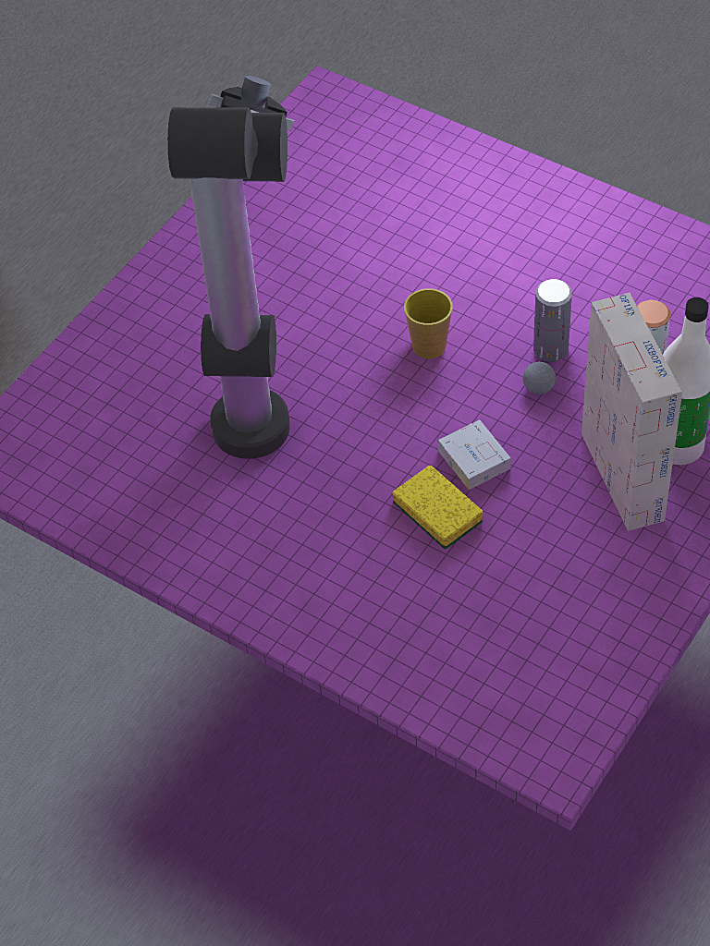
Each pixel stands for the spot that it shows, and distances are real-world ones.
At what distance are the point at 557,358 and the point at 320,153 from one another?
59.4 cm

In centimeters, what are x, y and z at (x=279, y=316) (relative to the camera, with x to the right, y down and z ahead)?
(-11.7, -24.3, 301.1)

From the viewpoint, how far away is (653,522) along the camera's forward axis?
2736mm

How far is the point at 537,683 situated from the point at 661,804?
0.684 meters

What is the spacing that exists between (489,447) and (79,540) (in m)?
0.603

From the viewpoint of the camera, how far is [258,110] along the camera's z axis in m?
2.634

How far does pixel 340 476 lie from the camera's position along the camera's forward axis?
2.818m

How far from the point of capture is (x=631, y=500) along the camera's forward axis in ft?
8.780

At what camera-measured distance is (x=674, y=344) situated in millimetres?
2653

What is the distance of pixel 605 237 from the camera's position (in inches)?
121.22

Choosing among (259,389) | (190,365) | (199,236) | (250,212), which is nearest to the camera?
(199,236)

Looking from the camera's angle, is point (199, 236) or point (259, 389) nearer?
point (199, 236)

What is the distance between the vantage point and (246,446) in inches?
110.97

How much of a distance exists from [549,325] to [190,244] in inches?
24.57

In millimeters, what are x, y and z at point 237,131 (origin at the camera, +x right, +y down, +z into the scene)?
(-145, -420, 2385)

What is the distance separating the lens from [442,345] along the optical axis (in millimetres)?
2926

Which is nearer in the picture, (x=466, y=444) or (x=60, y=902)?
(x=466, y=444)
